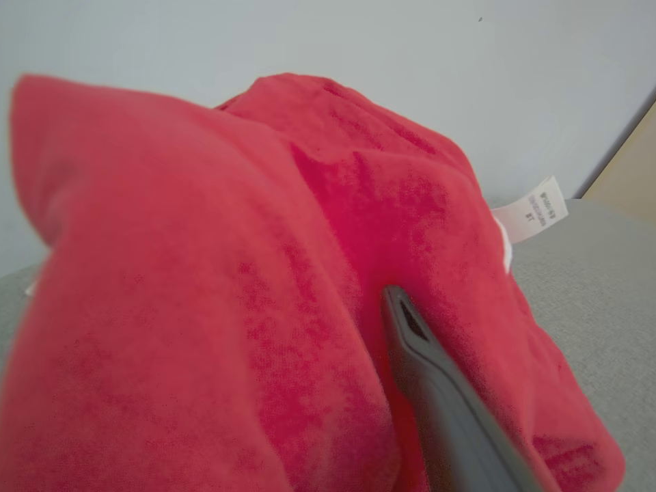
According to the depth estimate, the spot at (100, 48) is 24.3 cm from the camera.
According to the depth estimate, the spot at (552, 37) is 46.1 cm from the camera.
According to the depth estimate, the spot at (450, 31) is 38.5 cm from the camera.
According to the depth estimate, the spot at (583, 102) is 58.6 cm from the camera.
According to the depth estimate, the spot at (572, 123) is 60.6 cm from the camera.
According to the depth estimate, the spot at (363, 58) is 35.6 cm from the camera.
